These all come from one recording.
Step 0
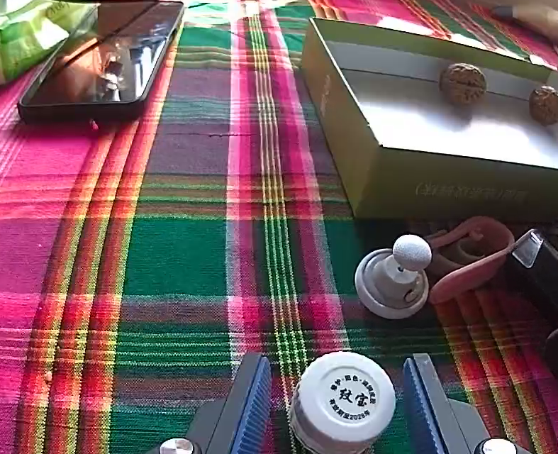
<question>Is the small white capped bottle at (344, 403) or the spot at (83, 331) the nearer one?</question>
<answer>The small white capped bottle at (344, 403)</answer>
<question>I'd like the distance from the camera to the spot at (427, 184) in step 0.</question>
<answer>Approx. 16.4 centimeters</answer>
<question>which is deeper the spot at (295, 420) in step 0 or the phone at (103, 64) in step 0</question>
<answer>The phone at (103, 64) in step 0</answer>
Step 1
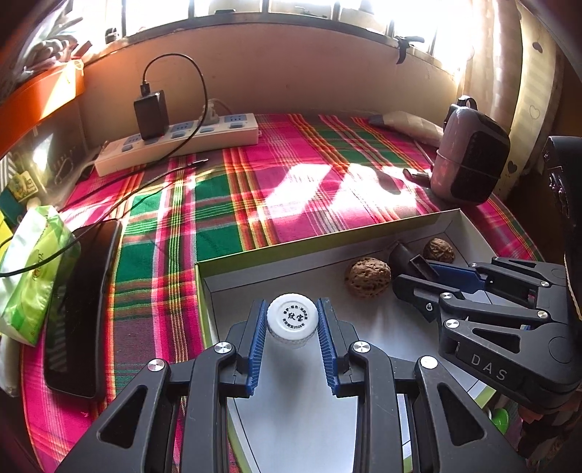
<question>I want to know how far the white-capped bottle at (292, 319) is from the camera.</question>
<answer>Approx. 10.8 centimeters</answer>
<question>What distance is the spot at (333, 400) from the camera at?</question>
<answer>Approx. 10.7 centimeters</answer>
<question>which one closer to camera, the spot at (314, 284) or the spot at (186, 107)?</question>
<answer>The spot at (314, 284)</answer>
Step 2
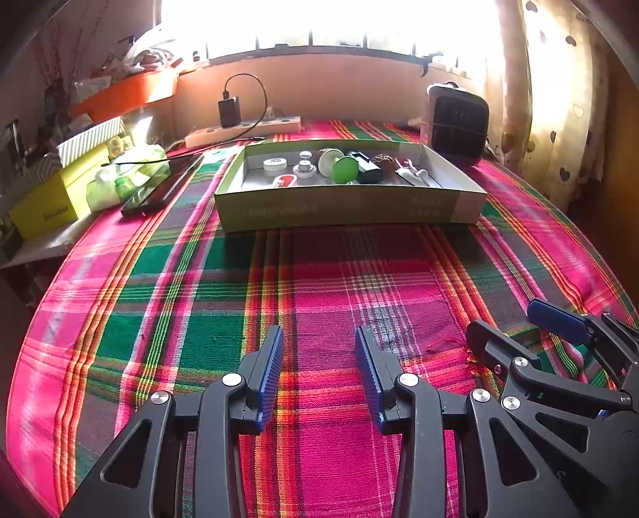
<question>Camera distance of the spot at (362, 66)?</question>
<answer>Approx. 46.1 centimeters</answer>
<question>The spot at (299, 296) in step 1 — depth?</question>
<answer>Approx. 11.6 centimeters</answer>
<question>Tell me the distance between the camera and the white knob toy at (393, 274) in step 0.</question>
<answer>Approx. 13.9 centimeters</answer>
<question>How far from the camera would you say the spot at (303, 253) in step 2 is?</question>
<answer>Approx. 17.8 centimeters</answer>
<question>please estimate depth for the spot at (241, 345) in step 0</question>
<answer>Approx. 13.4 centimeters</answer>
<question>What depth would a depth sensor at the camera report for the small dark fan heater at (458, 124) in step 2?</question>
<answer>Approx. 28.9 centimeters</answer>
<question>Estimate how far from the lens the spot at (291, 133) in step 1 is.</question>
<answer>Approx. 32.1 centimeters</answer>
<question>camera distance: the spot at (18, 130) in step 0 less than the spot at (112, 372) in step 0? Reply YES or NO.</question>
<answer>NO</answer>
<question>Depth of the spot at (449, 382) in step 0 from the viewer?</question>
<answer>Approx. 13.2 centimeters</answer>
